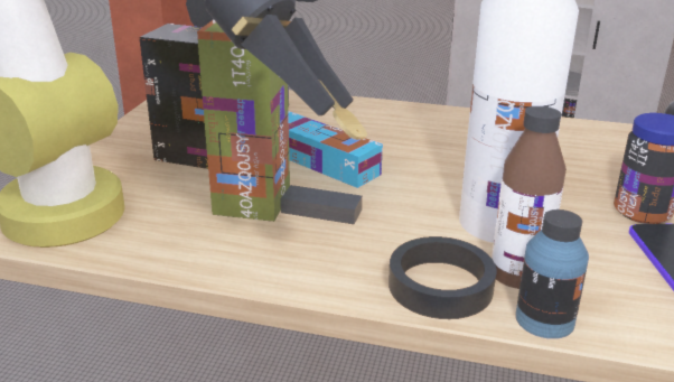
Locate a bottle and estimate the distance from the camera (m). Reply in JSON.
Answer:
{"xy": [527, 191], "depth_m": 0.603}

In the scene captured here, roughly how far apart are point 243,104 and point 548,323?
349 mm

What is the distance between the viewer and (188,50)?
793 mm

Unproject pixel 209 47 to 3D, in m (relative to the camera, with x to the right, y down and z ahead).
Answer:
(-0.122, -0.138, 0.672)

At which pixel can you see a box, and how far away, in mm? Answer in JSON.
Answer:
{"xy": [243, 129], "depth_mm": 706}

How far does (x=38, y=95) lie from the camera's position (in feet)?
2.12

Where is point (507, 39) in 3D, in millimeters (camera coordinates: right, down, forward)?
(153, -135, 624)

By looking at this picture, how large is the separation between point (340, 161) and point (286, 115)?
0.10 m

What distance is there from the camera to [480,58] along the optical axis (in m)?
0.66

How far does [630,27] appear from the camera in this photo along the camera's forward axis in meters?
2.52

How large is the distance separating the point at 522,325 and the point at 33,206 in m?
0.48

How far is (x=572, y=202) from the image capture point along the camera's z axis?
796 mm

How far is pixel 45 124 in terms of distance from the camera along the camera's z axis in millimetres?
647

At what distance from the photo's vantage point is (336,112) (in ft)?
1.65

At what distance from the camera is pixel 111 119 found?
28.24 inches

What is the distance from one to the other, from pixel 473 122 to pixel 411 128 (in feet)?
0.95
